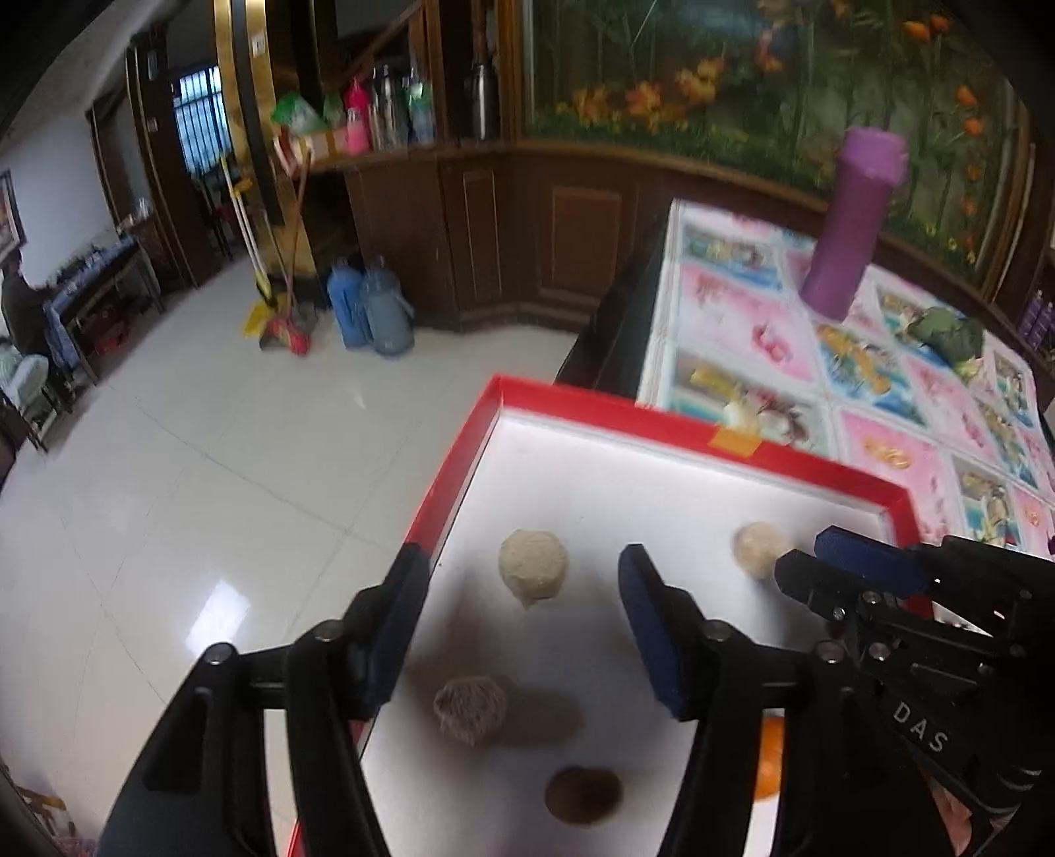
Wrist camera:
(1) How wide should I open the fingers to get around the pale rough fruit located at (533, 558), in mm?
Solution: I'd say 26 millimeters.
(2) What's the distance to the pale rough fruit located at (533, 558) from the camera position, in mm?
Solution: About 150 millimeters from the camera.
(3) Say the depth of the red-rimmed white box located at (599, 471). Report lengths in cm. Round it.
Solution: Somewhere near 20 centimeters.
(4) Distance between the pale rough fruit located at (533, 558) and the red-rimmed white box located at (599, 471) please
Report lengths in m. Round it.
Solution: I get 0.06 meters.
